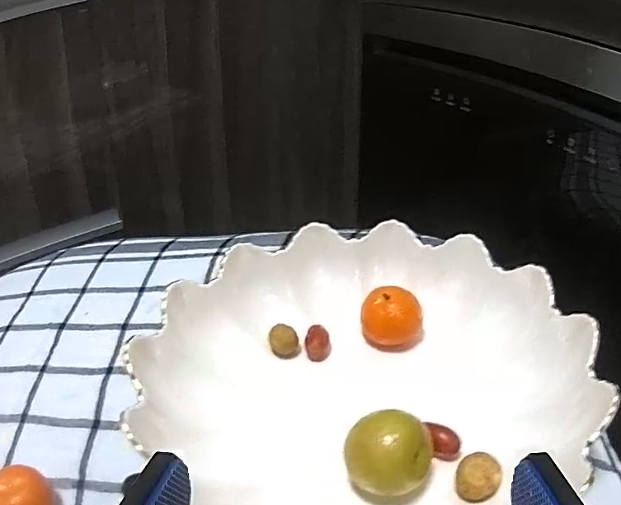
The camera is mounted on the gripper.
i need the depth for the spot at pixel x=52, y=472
277 mm
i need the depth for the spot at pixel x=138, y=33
620 mm
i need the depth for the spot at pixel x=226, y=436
295 mm
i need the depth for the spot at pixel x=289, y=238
512 mm
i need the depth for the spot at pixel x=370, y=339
374 mm
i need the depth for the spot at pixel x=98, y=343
388 mm
